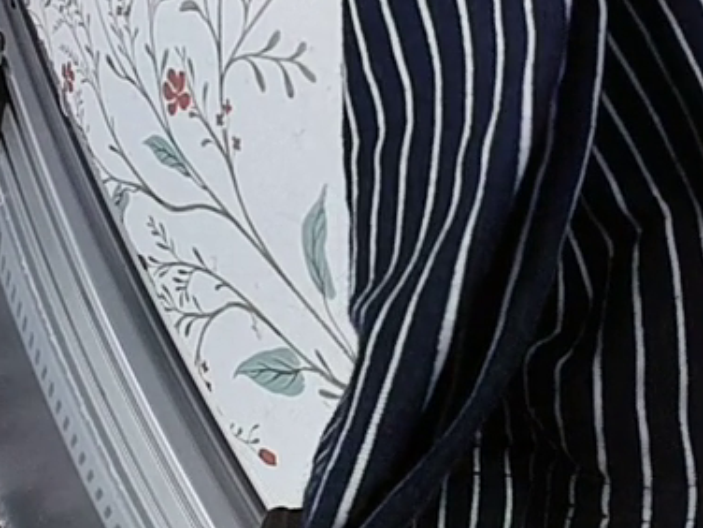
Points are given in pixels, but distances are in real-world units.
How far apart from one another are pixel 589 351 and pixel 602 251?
19mm

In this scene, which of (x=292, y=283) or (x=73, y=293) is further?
(x=73, y=293)

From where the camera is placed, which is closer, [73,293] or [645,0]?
[645,0]

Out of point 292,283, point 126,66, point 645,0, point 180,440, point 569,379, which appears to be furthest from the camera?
point 180,440

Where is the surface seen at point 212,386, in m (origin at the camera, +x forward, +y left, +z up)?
(0.212, 0.047, -0.042)

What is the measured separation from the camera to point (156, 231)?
219 mm

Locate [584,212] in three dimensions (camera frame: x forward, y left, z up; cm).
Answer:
(11.4, -4.4, 0.9)

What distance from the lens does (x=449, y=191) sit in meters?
0.119

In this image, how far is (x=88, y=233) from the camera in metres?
0.270

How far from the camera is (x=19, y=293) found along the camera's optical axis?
34.3cm

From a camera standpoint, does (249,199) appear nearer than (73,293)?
Yes

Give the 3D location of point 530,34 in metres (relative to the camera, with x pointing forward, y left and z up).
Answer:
(0.104, -0.032, 0.040)

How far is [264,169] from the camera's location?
0.561 feet

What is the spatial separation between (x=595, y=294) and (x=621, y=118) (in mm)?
33

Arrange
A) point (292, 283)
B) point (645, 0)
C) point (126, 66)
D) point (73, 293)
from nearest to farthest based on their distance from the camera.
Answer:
point (645, 0), point (292, 283), point (126, 66), point (73, 293)

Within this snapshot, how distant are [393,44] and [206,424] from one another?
17.3 centimetres

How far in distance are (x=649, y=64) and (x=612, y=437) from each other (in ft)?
0.229

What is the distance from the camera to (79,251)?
0.271 metres

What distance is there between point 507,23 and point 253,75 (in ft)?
0.269

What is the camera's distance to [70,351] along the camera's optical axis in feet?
0.999

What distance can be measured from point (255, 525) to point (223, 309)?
9.1 centimetres

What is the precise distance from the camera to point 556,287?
0.386 feet

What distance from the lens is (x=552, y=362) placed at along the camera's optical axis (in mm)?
120
